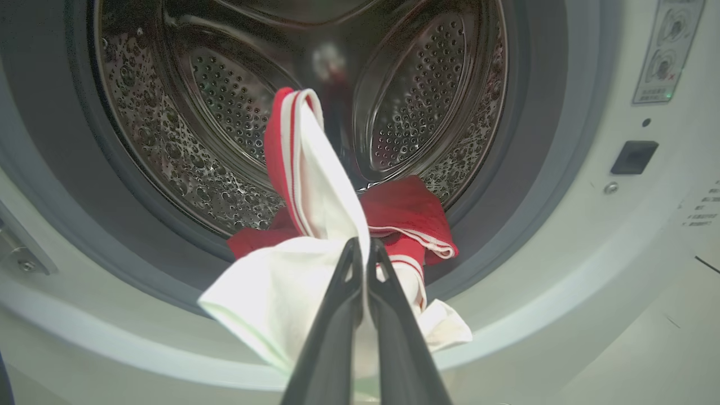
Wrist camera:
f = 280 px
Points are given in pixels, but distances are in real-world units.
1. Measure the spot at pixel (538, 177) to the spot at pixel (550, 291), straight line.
4.5 inches.
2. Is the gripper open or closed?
Closed on the fabric
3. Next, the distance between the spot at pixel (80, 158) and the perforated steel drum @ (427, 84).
17.4 inches.
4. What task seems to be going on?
Moving laundry in or out of a washing machine
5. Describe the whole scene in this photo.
A dark gripper is in front of the round opening of a white front-loading machine with a shiny metal drum. Red and white fabric hangs between the gripper's jaws and lies across the opening. To the right of the opening are a small dark square part and a label on the white casing.
